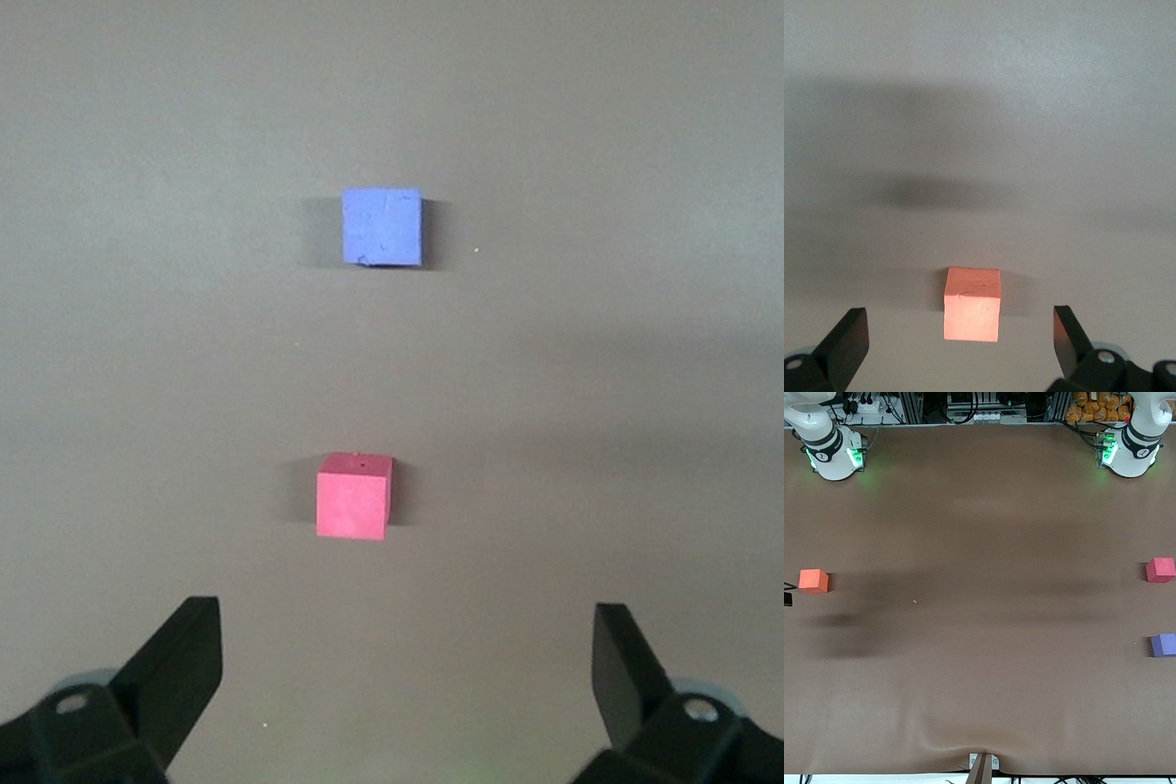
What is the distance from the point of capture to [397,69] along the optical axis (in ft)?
1.77

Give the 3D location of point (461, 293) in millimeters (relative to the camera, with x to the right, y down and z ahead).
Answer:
(64, -89, 571)

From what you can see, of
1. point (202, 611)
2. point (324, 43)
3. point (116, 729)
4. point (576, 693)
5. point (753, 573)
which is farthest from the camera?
point (576, 693)

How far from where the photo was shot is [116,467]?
24.75 inches

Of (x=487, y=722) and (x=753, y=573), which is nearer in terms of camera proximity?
(x=753, y=573)

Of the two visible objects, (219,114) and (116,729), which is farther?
(219,114)

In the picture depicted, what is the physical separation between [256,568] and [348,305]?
0.28 m

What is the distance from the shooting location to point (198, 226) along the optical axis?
57.8 centimetres

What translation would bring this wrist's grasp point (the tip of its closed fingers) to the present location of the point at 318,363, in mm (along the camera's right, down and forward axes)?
(-72, -90, 430)

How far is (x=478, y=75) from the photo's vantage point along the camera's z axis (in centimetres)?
53.4

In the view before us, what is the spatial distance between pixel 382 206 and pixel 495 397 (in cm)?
20.1

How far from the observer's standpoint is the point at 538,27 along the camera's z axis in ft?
1.71

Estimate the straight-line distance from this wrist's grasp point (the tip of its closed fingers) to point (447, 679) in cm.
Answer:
54.0

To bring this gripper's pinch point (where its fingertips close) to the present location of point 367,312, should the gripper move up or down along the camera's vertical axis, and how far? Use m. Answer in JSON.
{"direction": "up", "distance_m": 0.136}

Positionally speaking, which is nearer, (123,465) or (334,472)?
(334,472)

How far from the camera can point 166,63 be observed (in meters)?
0.55

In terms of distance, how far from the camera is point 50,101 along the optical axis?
56.8 centimetres

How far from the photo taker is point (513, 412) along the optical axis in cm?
58.8

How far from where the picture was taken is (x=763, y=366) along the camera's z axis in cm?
56.0

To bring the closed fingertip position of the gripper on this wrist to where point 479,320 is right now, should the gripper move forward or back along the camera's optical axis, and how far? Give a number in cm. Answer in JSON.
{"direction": "forward", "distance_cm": 41.0}

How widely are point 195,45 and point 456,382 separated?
0.36 metres

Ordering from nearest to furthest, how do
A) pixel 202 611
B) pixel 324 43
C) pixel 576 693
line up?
pixel 202 611, pixel 324 43, pixel 576 693

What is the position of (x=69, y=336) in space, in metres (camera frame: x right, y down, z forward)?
(-0.295, -0.050, 0.607)

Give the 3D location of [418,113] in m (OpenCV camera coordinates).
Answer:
(0.024, -0.239, 0.544)

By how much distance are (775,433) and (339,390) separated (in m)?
0.42

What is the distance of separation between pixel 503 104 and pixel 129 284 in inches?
14.50

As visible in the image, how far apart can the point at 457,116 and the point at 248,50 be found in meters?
0.19
